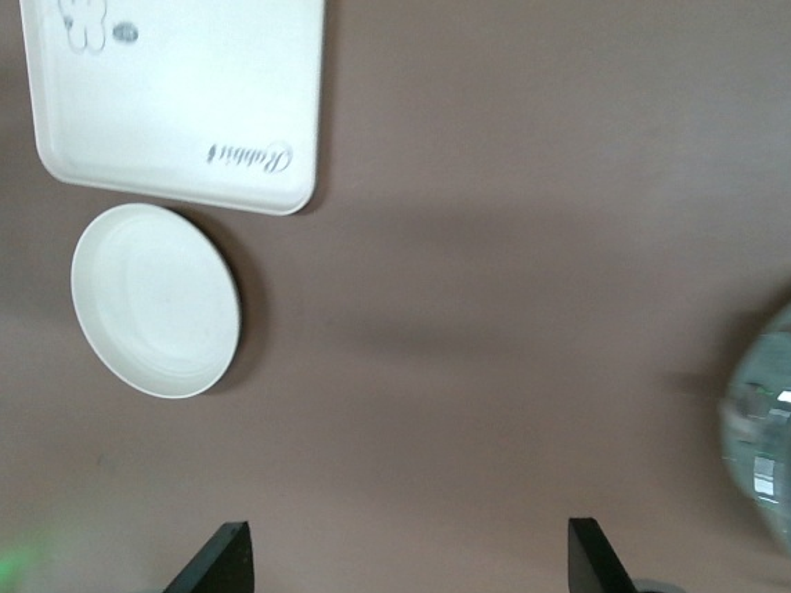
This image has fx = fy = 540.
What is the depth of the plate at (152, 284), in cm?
53.2
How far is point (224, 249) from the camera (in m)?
0.520
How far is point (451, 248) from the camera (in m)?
0.457
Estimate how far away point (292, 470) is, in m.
0.568
